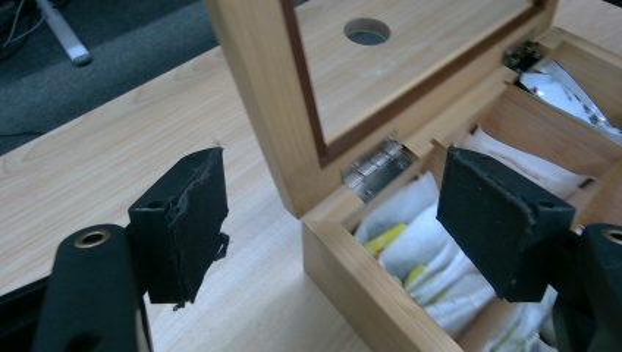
Taking the camera as the origin, where is the hinge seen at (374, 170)? Express it as x, y, z in mm along x right, y down, z forward.
(31, -3, 155)
